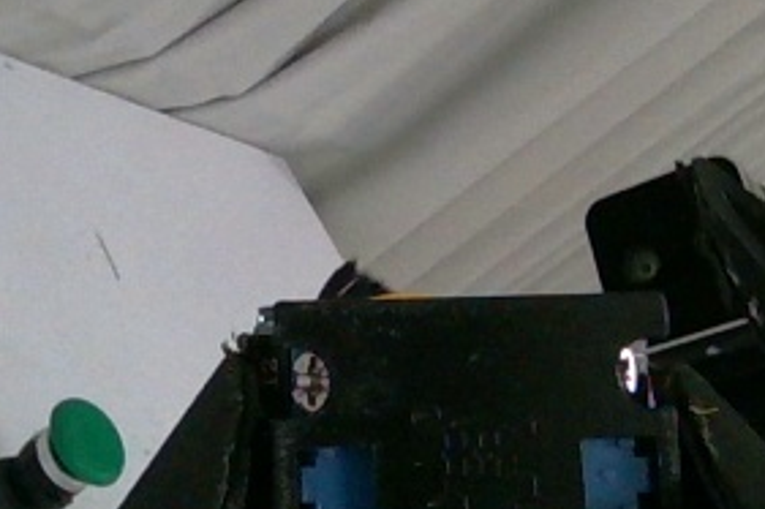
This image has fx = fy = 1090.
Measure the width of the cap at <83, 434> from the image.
3.9 cm.

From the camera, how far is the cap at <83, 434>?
43.6 cm.

